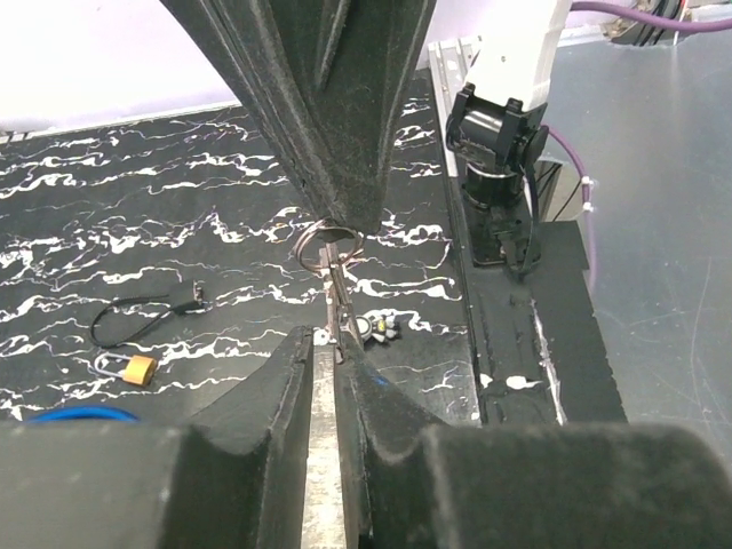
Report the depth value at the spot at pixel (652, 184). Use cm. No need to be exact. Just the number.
57
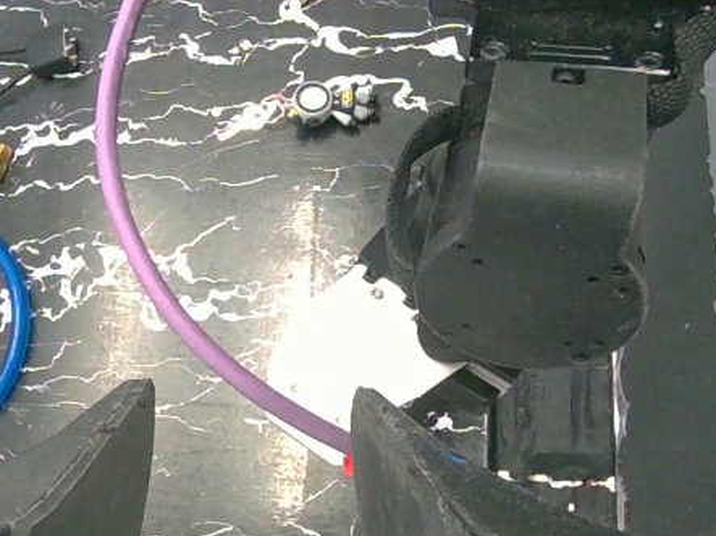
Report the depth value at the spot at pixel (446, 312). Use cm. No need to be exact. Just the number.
20
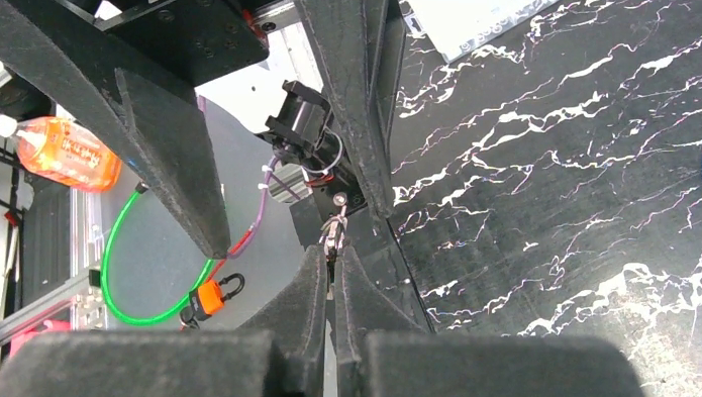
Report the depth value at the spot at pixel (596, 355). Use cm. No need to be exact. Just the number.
3
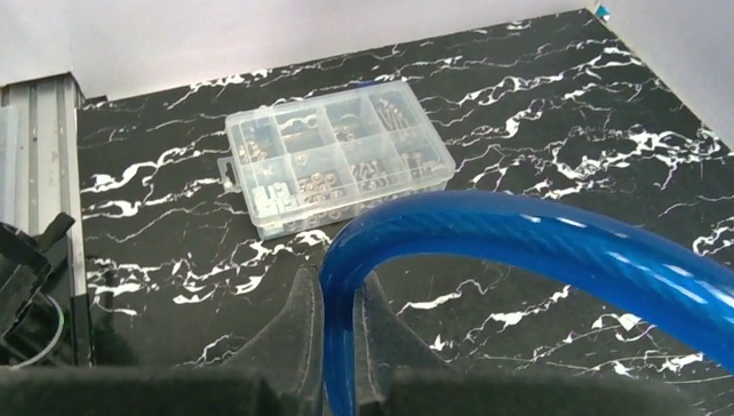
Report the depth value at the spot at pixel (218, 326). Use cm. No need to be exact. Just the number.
42
